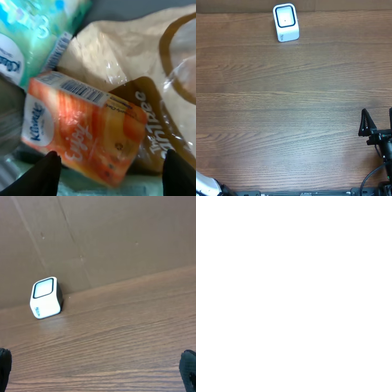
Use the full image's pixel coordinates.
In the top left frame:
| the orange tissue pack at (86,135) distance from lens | 0.104 m. |
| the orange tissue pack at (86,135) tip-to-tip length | 0.076 m. |
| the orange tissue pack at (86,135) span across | 0.054 m. |
